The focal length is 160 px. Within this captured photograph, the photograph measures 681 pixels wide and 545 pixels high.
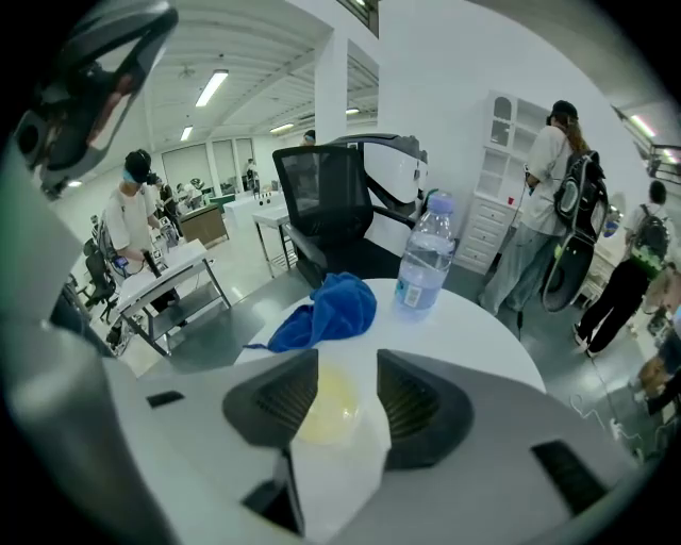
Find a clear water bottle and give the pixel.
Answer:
(426, 261)

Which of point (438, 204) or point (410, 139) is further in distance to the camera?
point (410, 139)

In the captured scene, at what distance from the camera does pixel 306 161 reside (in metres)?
0.65

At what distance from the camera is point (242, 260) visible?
187.3 centimetres

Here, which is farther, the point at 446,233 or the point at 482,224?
the point at 482,224

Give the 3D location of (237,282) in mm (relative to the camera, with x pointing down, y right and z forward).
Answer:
(126, -1158, 1496)

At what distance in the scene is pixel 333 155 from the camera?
718 mm

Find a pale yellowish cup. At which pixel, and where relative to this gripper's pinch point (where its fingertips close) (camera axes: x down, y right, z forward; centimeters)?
(328, 410), offset (11.5, -1.6, 4.9)

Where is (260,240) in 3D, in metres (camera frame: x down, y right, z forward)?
(-0.314, -0.892, 1.502)

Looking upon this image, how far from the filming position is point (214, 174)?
12.315 feet

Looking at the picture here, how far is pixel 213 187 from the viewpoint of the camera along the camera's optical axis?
155.75 inches

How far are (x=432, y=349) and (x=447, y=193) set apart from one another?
210.2 cm

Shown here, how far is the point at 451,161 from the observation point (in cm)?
143.3

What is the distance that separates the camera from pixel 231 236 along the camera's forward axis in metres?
2.54

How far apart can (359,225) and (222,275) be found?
1.73 metres

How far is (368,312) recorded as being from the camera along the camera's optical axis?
25.1 cm

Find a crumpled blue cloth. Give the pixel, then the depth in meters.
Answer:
(325, 312), 0.233 meters

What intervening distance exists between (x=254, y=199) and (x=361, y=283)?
3.62m

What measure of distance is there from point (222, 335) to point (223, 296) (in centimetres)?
28.4
